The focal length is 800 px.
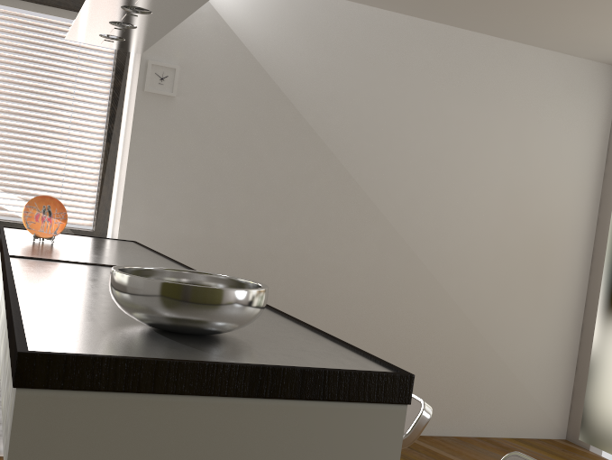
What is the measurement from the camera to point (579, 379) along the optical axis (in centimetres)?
584

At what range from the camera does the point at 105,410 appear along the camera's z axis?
47.6 inches

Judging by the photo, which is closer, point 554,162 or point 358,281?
point 358,281

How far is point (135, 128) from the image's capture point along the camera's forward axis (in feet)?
15.1

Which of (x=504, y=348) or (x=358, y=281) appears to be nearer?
(x=358, y=281)

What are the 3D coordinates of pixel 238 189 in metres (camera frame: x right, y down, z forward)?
(-0.41, -0.24, 4.86)

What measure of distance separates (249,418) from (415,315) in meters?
4.16

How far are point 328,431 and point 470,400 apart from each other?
4.45 m

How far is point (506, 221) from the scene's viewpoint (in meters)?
5.57

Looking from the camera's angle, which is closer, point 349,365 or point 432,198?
point 349,365

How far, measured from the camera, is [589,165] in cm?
581

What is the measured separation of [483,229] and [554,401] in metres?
1.42

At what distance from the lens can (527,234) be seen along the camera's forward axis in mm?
5651

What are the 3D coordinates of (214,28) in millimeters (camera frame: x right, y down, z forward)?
(-544, -1191, 4732)

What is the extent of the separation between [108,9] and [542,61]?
3727mm

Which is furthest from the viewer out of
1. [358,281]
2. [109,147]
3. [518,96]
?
[518,96]

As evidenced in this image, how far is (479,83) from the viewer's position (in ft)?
17.8

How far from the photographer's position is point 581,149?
577cm

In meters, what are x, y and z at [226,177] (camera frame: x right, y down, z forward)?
(-0.48, -0.32, 4.82)

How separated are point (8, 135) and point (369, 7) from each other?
7.69 feet

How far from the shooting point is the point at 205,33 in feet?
15.5

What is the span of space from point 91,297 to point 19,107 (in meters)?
3.15

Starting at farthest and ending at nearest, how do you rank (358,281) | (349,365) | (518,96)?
1. (518,96)
2. (358,281)
3. (349,365)
